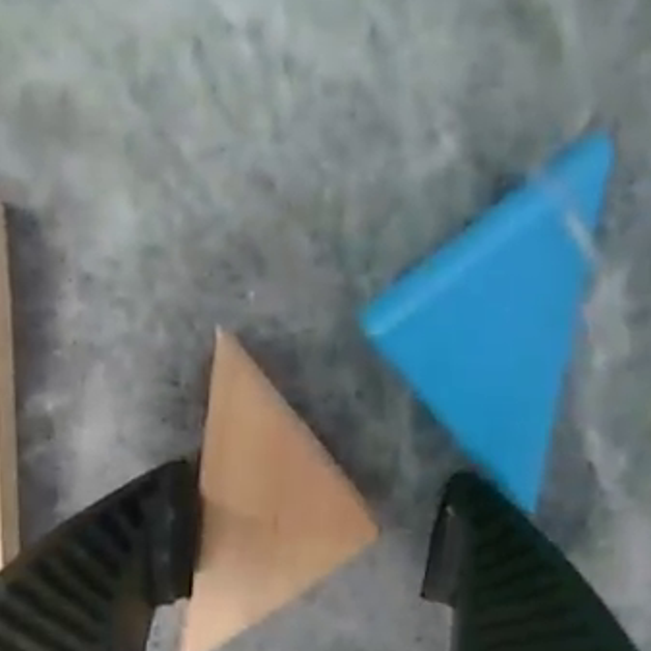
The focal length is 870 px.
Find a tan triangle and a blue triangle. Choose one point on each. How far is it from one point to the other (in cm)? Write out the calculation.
Tan triangle: at (269, 501), depth ≈ 12.0 cm
Blue triangle: at (501, 319), depth ≈ 10.5 cm
Offset across the image ≈ 3.6 cm
Depth offset = 12.0 - 10.5 = 1.5 cm
Distance = √(offset across the image² + depth offset²) = √(3.6² + 1.5²) = 3.9 cm
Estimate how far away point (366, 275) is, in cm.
11.1
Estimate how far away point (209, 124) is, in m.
0.106
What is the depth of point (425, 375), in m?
0.108
